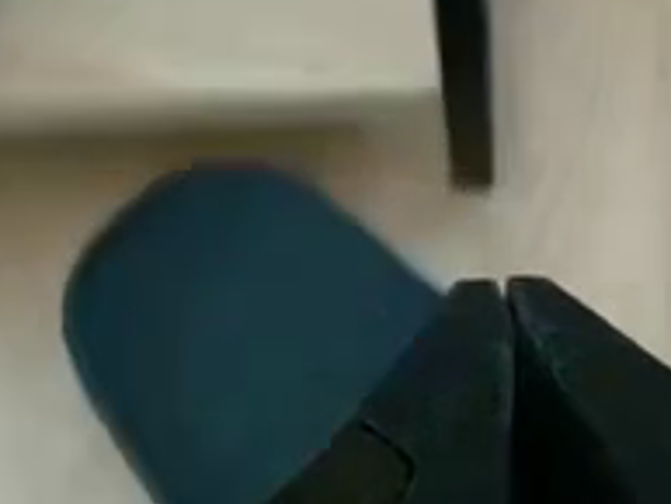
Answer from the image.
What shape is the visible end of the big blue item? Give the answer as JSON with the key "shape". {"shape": "rounded"}
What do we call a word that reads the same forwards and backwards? A word that reads the same in both directions is called a palindrome.
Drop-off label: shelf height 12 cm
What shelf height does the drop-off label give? 12 cm
checking depth order, the surface at [272, 314] or the surface at [405, 165] nearer the camera? Use a full sentence. In this photo, of the surface at [272, 314] and the surface at [405, 165], the one closer to the camera is the surface at [272, 314].
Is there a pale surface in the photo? Yes, there is.
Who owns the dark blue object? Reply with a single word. Unknown
